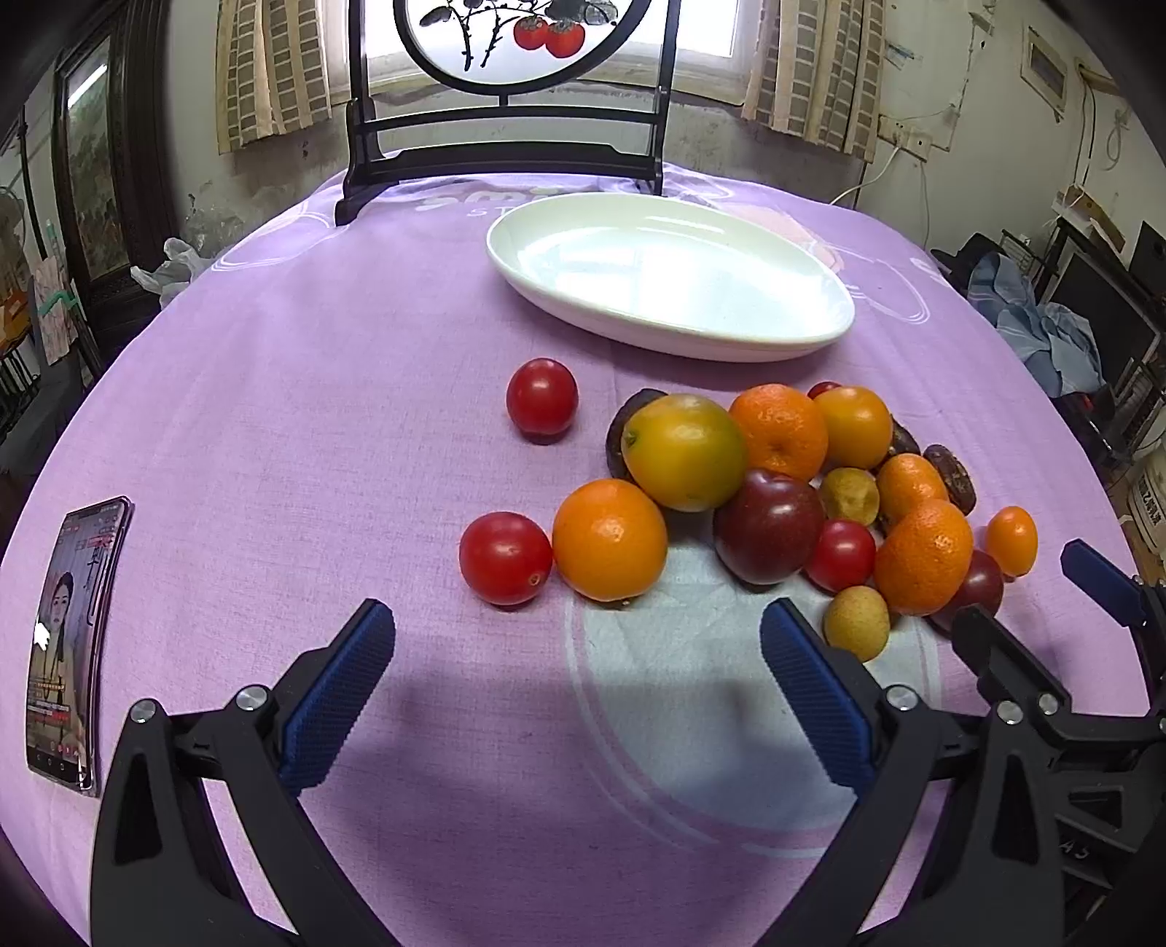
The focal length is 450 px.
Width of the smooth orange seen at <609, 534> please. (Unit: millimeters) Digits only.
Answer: 35
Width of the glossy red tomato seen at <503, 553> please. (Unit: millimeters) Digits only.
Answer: 29
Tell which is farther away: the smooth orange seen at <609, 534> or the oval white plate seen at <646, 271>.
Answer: oval white plate
